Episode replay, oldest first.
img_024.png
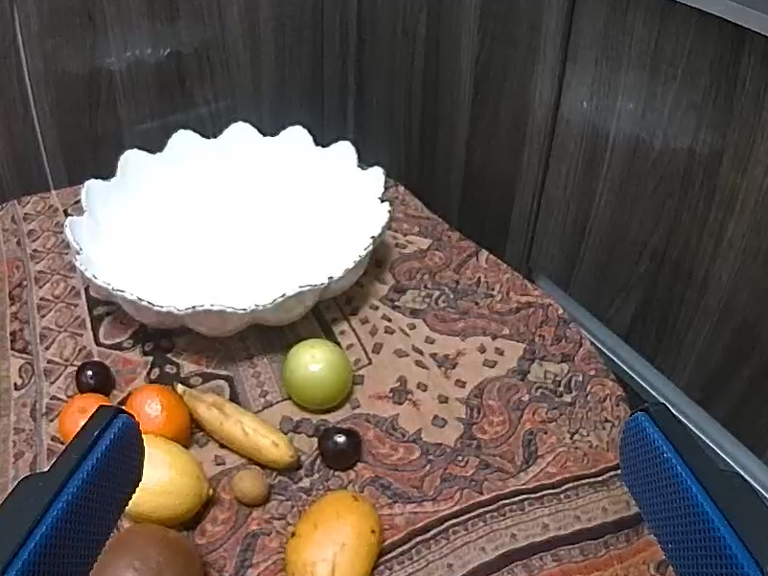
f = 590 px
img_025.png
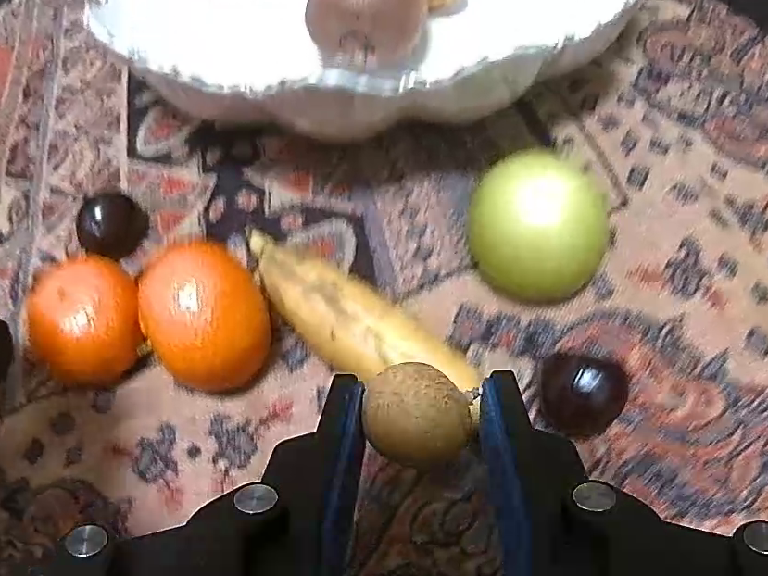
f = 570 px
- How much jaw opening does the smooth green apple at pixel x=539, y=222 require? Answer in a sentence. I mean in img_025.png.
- It's about 46 mm across.
